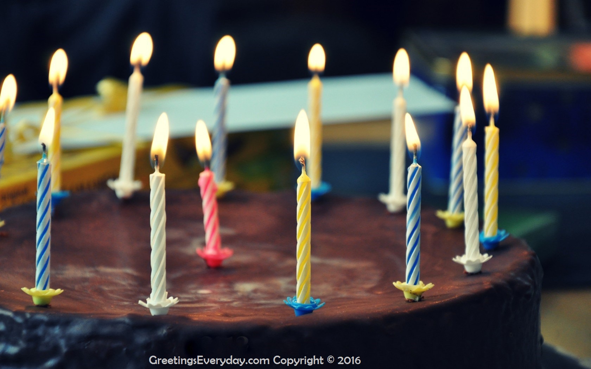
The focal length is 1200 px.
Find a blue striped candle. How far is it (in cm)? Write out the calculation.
Pixel: (412, 206)
Opposite edges: (409, 114), (413, 285)
Size in the image = sqrt((413 - 409)**2 + (285 - 114)**2) = 171 px
Physical size ~ 6.2 cm
Depth = focal length * physical size / size in the image = 1200 * 6.2 / 171 = 43.5 cm
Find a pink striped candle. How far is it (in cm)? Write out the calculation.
Pixel: (209, 202)
Opposite edges: (199, 120), (215, 266)
Size in the image = sqrt((215 - 199)**2 + (266 - 120)**2) = 147 px
Physical size ~ 6.3 cm
Depth = focal length * physical size / size in the image = 1200 * 6.3 / 147 = 51.4 cm
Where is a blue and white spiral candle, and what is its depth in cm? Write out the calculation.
Pixel: (43, 222)
Opposite edges: (42, 289), (44, 145)
Size in the image = sqrt((44 - 42)**2 + (289 - 145)**2) = 144 px
Physical size ~ 5.2 cm
Depth = focal length * physical size / size in the image = 1200 * 5.2 / 144 = 43.3 cm
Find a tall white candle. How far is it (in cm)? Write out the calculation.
Pixel: (158, 224)
Opposite edges: (158, 315), (160, 114)
Size in the image = sqrt((160 - 158)**2 + (315 - 114)**2) = 201 px
Physical size ~ 7.2 cm
Depth = focal length * physical size / size in the image = 1200 * 7.2 / 201 = 43.0 cm
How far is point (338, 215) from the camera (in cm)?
57.7
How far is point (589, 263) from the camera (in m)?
0.694
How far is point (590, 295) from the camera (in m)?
0.640
